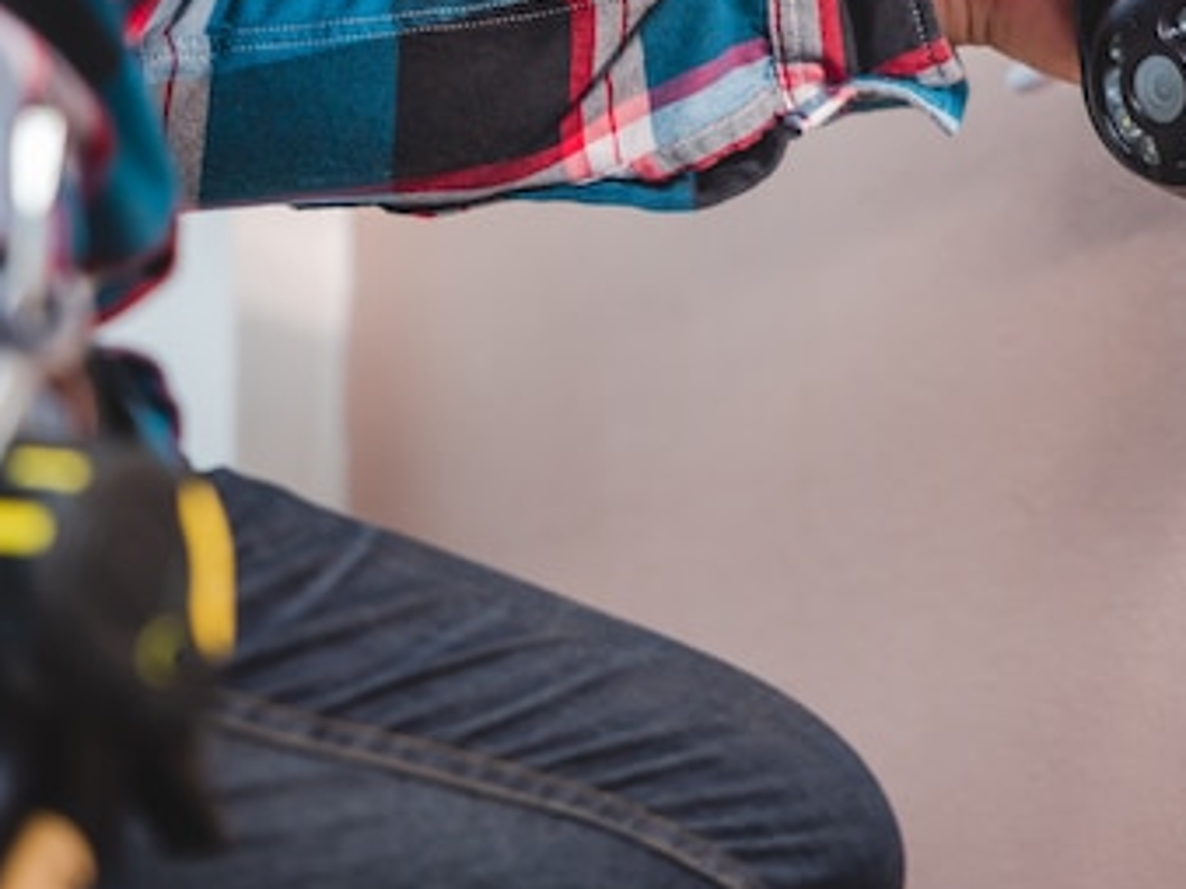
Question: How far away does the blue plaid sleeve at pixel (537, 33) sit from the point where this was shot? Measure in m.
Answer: 1.27

